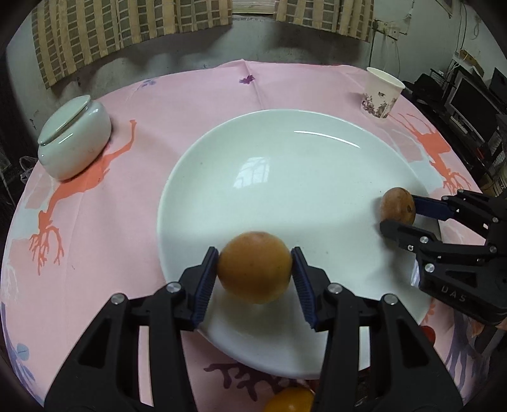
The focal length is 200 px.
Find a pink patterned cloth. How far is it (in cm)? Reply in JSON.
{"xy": [94, 235], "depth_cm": 14.6}
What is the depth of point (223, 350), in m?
0.083
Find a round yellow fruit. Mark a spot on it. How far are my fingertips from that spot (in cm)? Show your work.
Where the fingertips would meet: pixel (252, 252), depth ≈ 13.1 cm
Round yellow fruit: pixel (254, 266), depth ≈ 9.8 cm
Forward = object depth − fingertip depth = 9.8 − 13.1 = -3.3 cm
Right of the fingertips ≈ 0.1 cm
Down from the fingertips ≈ -0.1 cm
Straight-line distance = √(forward² + right² + down²) = √((-3.3)² + 0.1² + (-0.1)²) = 3.3 cm
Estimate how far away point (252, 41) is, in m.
0.635
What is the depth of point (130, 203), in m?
0.168
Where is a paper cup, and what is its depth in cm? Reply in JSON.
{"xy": [382, 89], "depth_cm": 21.8}
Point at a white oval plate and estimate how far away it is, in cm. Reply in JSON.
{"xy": [307, 177], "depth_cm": 18.9}
